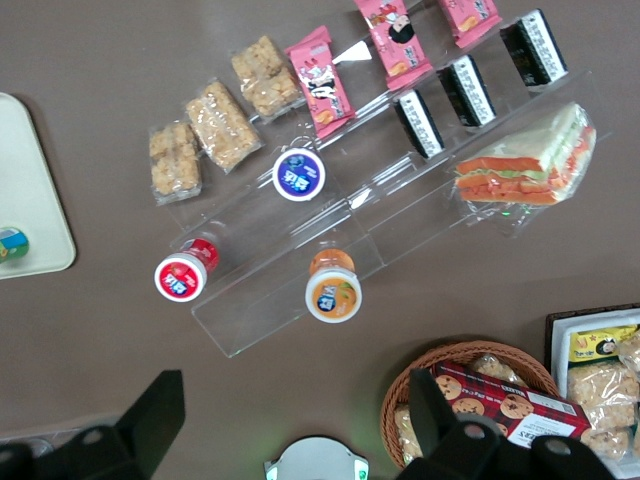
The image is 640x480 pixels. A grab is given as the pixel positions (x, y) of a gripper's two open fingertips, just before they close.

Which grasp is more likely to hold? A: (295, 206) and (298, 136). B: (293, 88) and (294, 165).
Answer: A

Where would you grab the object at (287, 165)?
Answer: [[270, 155], [329, 188]]

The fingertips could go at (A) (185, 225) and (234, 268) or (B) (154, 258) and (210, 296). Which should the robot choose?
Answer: B

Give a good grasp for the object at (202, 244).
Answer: [[163, 248], [211, 291]]

